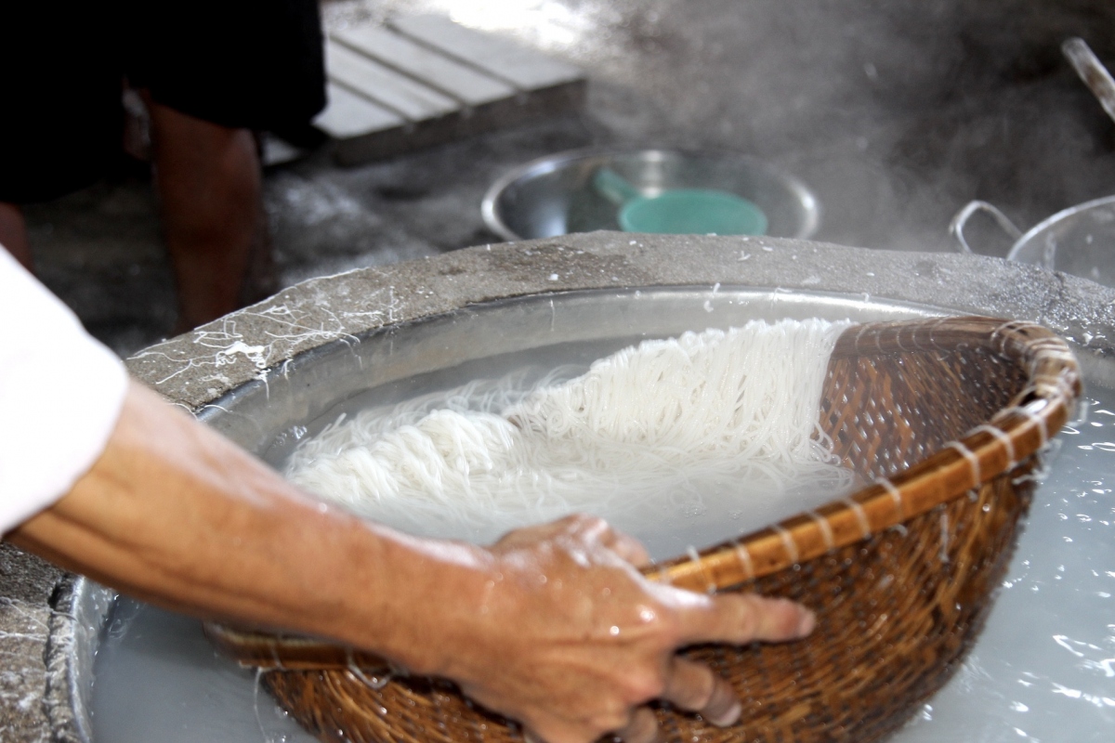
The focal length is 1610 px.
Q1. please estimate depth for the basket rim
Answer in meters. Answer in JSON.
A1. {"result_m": 0.99}

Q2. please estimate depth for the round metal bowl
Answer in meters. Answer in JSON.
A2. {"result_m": 2.15}

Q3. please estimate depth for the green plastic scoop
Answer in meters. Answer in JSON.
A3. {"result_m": 2.04}

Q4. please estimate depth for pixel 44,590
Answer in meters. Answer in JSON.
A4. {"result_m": 1.15}

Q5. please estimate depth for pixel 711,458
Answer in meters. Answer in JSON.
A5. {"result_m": 1.27}

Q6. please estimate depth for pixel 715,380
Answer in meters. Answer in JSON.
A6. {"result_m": 1.28}

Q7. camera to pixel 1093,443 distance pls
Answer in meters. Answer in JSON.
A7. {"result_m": 1.29}

